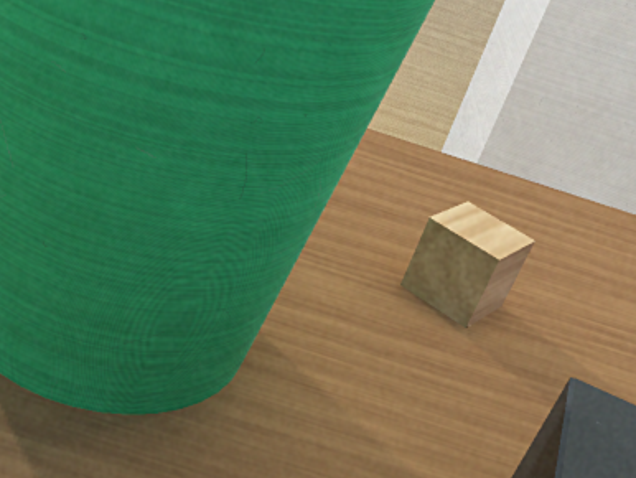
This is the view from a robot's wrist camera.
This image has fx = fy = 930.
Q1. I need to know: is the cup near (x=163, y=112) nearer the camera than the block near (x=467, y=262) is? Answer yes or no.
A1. Yes

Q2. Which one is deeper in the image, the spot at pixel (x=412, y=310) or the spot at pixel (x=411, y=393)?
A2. The spot at pixel (x=412, y=310)

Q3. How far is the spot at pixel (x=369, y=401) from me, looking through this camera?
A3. 20.2 centimeters

